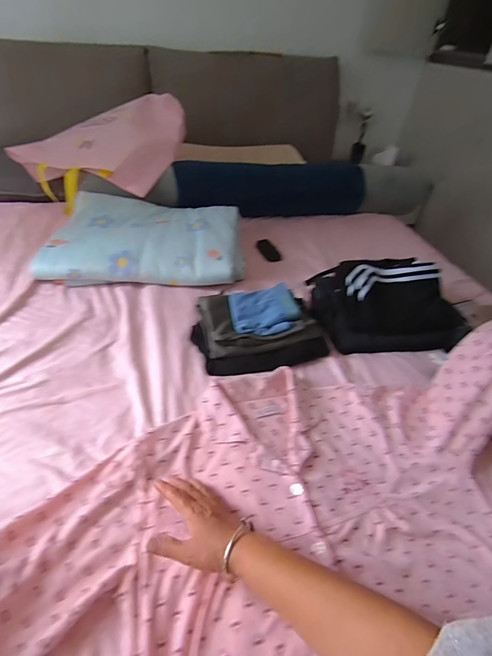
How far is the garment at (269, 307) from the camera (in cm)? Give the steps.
Edge pixels: (231, 319), (300, 306)
Actual size parallel to the image plane ≈ 15.6 cm
Apparent size = √((300 - 231)² + (319 - 306)²) = 70 px
Focal length ≈ 350 px
Depth = focal length · actual size / apparent size = 350 · 15.6 / 70 = 78.0 cm
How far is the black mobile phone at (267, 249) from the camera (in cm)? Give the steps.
Edge pixels: (259, 240), (278, 262)
Actual size parallel to the image plane ≈ 9.3 cm
Apparent size = √((278 - 259)² + (262 - 240)²) = 29 px
Depth = focal length · actual size / apparent size = 350 · 9.3 / 29 = 112.2 cm
